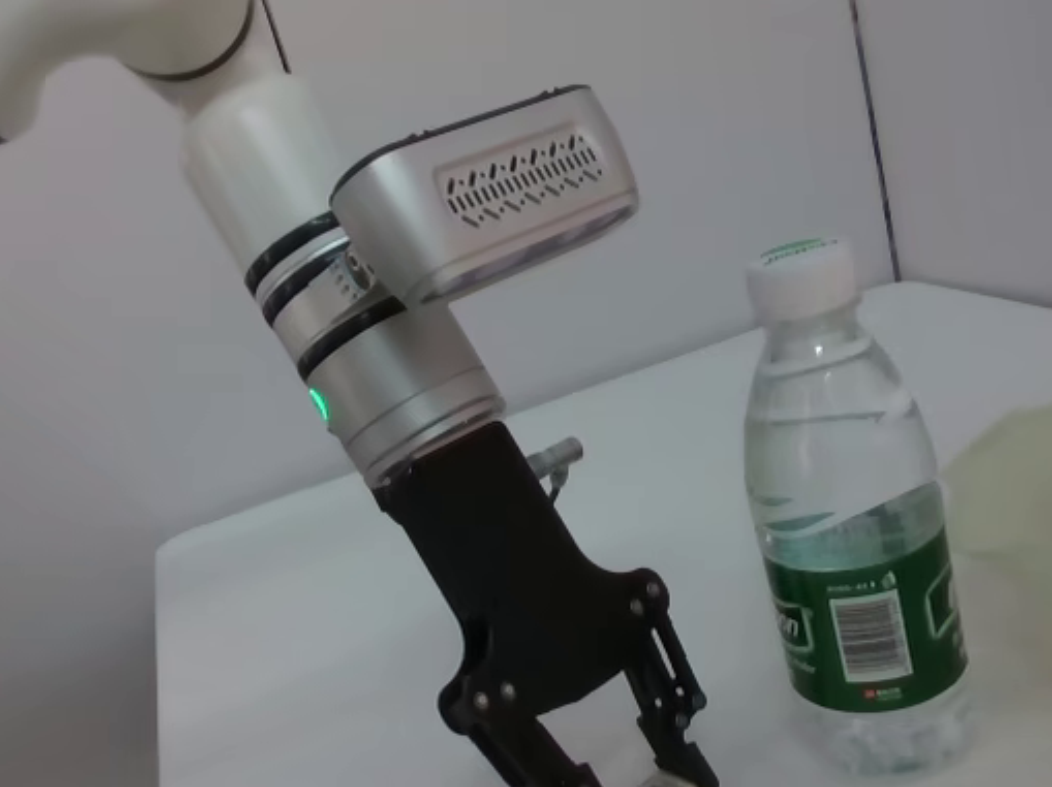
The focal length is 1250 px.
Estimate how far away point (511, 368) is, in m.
0.94
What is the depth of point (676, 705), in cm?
43.2
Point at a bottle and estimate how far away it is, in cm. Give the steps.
Location: (840, 449)
Edge pixels: (803, 243), (891, 772)
Span in the image = sqrt((891 - 803)^2 + (772 - 243)^2) = 536 px
Physical span ≈ 18.0 cm
Distance = focal length * physical span / span in the image = 1250 * 18.0 / 536 = 42.0 cm
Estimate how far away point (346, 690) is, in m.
0.59
